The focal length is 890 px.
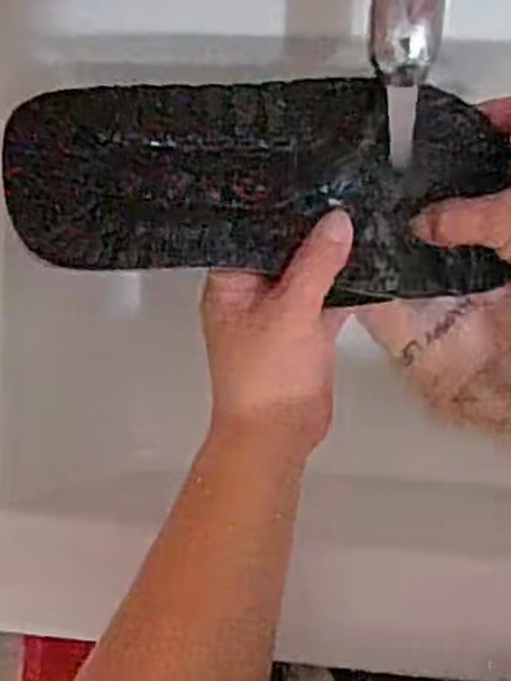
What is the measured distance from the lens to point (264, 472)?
0.393 metres

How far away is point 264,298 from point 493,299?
194 mm

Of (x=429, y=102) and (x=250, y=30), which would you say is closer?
(x=429, y=102)

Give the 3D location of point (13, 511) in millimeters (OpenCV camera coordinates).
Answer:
(-144, 103, 539)

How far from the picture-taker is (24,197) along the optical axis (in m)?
0.411

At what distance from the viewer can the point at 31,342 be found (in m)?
0.543

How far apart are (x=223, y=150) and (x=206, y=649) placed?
0.754ft

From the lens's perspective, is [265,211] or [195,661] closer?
[195,661]

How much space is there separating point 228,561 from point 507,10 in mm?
335

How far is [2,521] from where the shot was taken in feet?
1.762

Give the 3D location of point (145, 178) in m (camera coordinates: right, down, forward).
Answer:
(-0.050, -0.075, 0.429)

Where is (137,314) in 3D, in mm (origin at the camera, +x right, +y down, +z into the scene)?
(-73, -16, 567)

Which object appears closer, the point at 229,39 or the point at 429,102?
the point at 429,102

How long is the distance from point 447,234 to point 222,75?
0.632 ft

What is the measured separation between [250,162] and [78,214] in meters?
0.085

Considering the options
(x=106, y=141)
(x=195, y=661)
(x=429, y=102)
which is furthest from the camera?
(x=429, y=102)

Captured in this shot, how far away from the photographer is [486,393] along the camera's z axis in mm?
568

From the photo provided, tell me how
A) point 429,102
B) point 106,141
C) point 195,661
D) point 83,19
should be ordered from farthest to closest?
1. point 83,19
2. point 429,102
3. point 106,141
4. point 195,661

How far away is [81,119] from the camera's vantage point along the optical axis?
0.419 m

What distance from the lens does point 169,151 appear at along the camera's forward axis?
16.98 inches

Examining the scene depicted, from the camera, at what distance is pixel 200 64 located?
1.788ft

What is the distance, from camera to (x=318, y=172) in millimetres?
441

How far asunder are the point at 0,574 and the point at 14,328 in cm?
14.7
